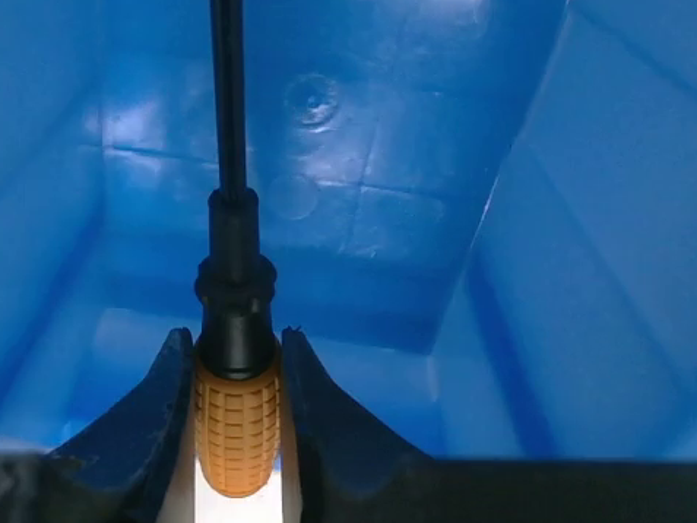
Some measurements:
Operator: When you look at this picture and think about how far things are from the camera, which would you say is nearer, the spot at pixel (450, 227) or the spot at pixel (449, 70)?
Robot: It looks like the spot at pixel (449, 70) is nearer.
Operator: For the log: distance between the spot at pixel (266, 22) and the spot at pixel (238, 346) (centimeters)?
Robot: roughly 10.3 cm
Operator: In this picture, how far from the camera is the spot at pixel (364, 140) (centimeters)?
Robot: It's 20.3 cm away.
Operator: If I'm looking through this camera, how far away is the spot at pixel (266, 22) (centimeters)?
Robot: Maybe 18.0 cm.
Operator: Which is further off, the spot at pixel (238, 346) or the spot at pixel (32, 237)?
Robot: Looks like the spot at pixel (32, 237).
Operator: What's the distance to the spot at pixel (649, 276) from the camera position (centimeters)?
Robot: Roughly 13.4 cm.
